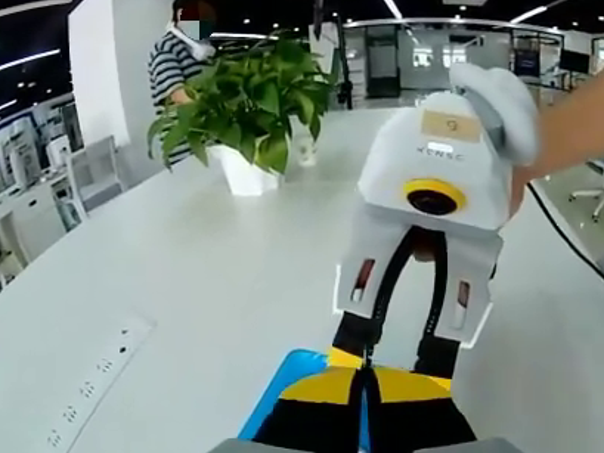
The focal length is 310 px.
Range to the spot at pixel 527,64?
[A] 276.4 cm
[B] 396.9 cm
[B]
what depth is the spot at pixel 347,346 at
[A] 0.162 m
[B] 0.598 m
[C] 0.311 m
[A]
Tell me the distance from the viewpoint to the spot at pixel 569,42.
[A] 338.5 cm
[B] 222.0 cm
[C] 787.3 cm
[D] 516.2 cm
[A]
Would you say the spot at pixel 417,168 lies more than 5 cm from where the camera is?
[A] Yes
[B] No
[A]
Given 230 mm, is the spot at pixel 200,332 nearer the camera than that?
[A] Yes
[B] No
[B]
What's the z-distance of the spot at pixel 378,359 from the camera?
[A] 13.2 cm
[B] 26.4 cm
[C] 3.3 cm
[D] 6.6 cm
[B]
